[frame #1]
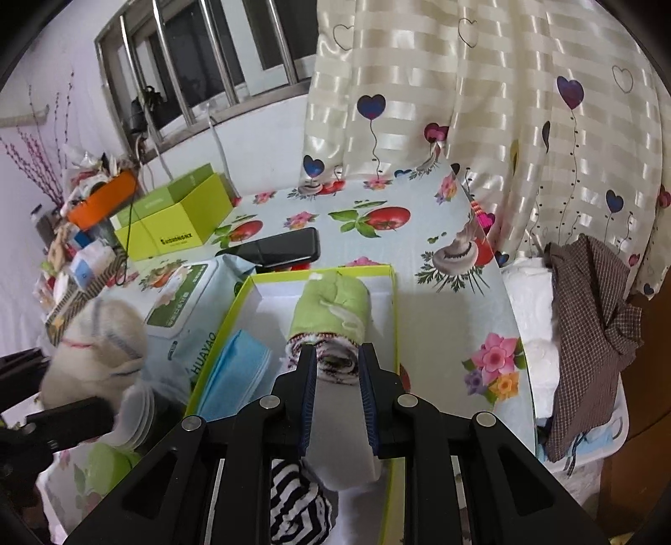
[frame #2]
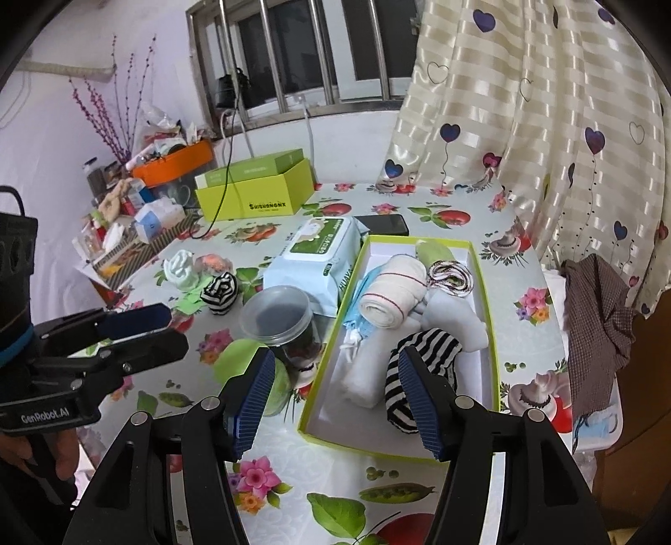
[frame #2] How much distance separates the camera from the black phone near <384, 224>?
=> 43.4 centimetres
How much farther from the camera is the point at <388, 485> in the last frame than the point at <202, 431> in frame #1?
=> 9.2 centimetres
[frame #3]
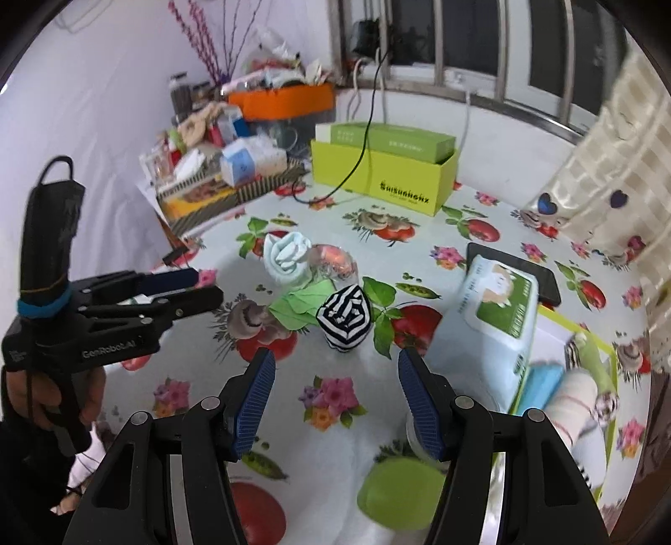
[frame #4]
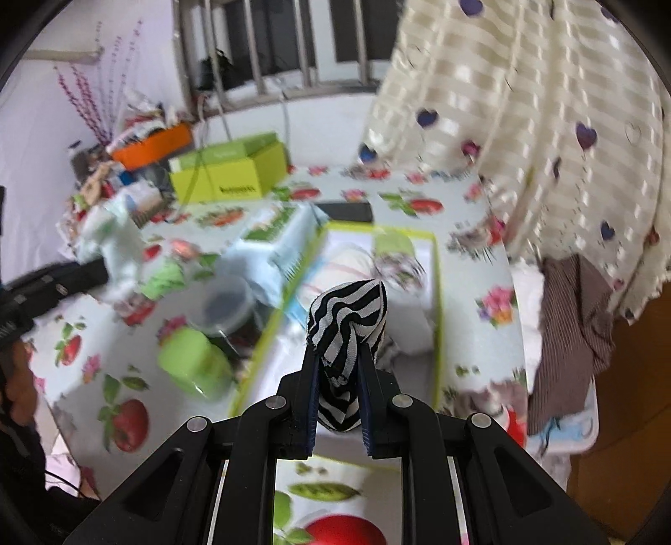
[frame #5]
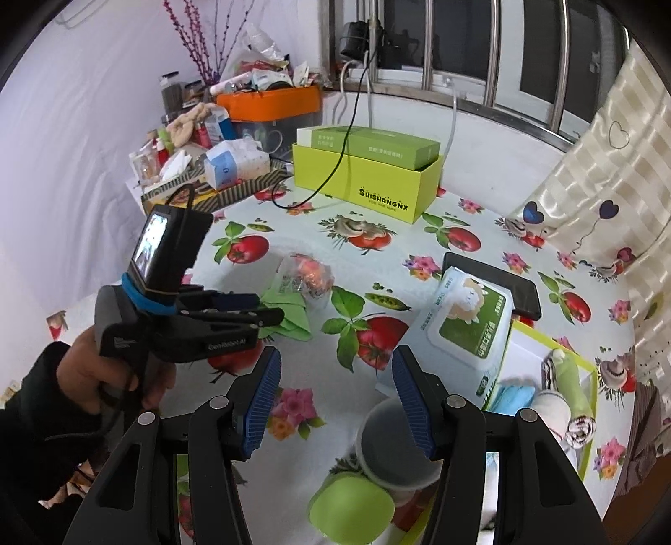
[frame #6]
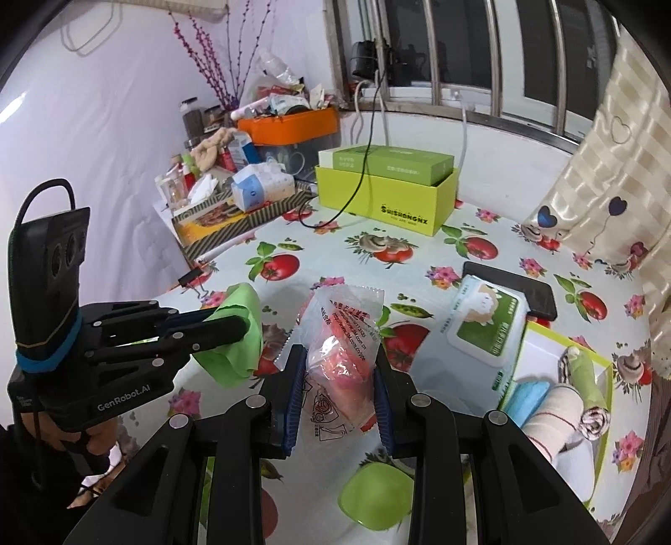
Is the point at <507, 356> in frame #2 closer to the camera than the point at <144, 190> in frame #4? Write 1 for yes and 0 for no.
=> 1
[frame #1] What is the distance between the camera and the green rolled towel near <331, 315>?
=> 17.3 centimetres
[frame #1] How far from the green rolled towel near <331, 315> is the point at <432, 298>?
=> 11.2 centimetres
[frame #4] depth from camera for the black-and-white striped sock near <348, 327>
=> 11.3 centimetres
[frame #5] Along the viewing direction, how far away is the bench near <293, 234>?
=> 39.5 centimetres
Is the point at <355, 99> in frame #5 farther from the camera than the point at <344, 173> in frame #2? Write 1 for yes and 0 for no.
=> 0
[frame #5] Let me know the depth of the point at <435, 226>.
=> 41.8 centimetres
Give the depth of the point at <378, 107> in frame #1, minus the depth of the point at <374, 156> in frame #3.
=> -7.8 centimetres
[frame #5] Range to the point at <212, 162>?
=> 48.0 centimetres
